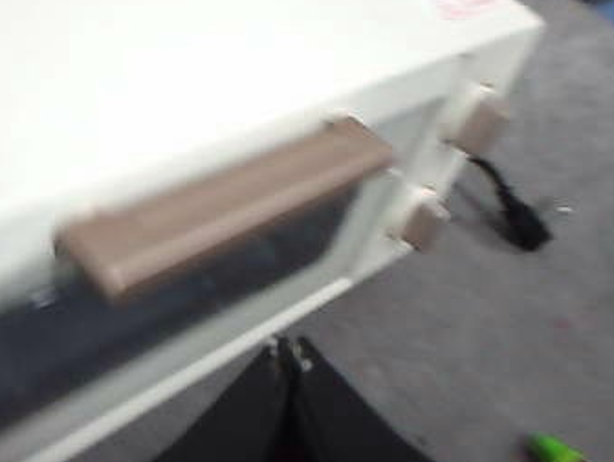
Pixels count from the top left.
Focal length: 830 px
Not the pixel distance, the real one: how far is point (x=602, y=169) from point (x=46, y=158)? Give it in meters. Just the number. 0.599
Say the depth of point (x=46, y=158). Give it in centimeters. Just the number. 24.9
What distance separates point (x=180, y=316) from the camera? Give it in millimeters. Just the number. 373
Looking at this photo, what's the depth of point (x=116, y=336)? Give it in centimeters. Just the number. 34.1
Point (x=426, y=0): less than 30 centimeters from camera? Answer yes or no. no
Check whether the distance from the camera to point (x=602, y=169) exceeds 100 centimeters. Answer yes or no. no
